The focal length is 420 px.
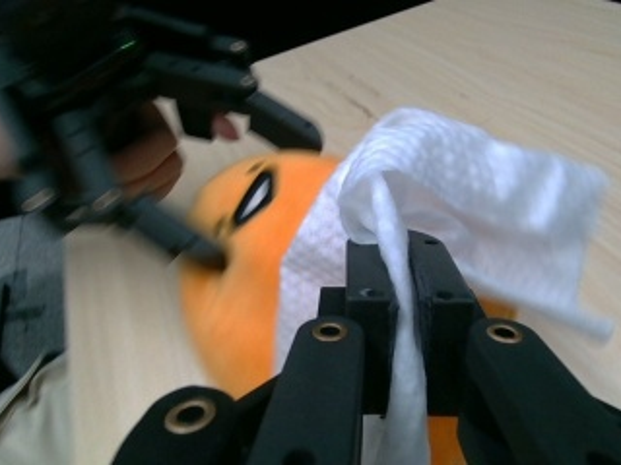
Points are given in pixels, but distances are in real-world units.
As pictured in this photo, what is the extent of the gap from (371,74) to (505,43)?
0.144 metres

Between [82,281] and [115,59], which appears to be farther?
[82,281]

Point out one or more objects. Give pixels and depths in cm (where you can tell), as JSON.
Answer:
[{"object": "plush", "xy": [239, 279], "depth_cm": 14.1}, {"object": "wipe", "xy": [480, 194]}]

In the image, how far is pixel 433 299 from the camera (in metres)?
0.071

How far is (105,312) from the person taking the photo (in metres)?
0.264

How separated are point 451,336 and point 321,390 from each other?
1.10 inches

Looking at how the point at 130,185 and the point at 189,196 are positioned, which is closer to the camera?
the point at 130,185

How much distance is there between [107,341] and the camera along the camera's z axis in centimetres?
24.9

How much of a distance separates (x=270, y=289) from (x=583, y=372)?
0.148 m

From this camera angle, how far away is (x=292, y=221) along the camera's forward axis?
0.452 ft

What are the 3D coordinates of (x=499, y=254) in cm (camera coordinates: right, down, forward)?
(6.0, 0.7, 12.9)

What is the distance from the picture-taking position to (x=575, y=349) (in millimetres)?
185

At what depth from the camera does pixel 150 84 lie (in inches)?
7.57

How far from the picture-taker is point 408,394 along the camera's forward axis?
0.241 feet

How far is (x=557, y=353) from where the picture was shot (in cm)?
18.6

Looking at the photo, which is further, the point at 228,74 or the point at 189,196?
the point at 189,196

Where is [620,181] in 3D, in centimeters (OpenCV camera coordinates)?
(19.9, -3.3, 25.2)

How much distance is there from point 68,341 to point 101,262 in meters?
0.062
